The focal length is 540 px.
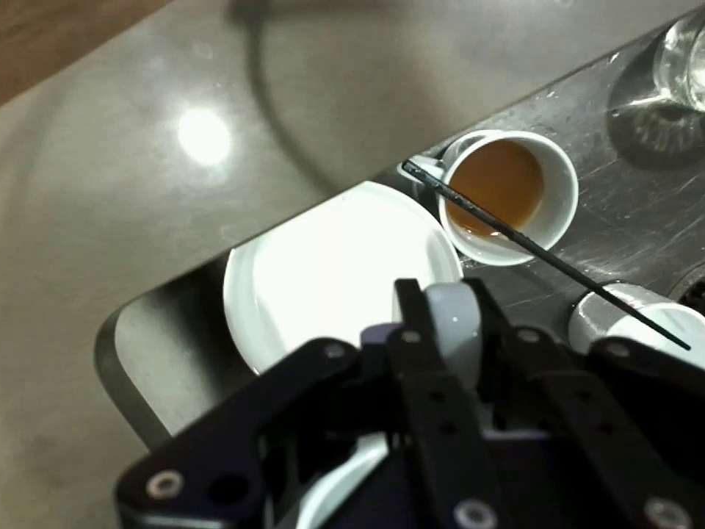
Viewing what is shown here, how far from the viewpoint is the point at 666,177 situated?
0.41 m

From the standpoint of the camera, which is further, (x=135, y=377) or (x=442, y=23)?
(x=135, y=377)

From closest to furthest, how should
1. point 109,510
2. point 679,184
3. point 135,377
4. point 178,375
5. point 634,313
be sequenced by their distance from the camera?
1. point 109,510
2. point 135,377
3. point 178,375
4. point 634,313
5. point 679,184

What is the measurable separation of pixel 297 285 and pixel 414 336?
26.2 cm

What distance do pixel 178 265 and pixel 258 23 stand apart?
10.4cm

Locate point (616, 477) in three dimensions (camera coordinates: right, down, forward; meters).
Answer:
(0.037, 0.030, 0.076)

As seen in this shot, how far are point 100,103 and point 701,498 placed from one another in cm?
22.4

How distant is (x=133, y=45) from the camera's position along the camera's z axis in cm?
20.6

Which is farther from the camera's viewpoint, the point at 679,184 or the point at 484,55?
the point at 679,184

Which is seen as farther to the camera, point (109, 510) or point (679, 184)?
point (679, 184)

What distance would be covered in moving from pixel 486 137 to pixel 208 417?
10.92 inches

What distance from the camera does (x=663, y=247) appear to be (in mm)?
432

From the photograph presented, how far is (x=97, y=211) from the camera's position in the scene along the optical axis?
226 millimetres

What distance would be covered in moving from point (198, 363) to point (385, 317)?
0.13 metres

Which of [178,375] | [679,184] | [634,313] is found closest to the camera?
[178,375]

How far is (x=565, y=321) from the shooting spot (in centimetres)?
45.0

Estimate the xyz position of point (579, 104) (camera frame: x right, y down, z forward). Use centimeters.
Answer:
(16.5, -11.6, 39.4)

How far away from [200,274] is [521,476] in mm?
323

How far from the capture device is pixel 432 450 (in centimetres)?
8.2

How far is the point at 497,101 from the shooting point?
21.1 centimetres

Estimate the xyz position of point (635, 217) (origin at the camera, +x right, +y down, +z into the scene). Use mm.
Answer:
(221, -36, 424)

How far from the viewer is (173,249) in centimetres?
23.0

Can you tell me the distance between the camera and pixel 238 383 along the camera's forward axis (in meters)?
0.39
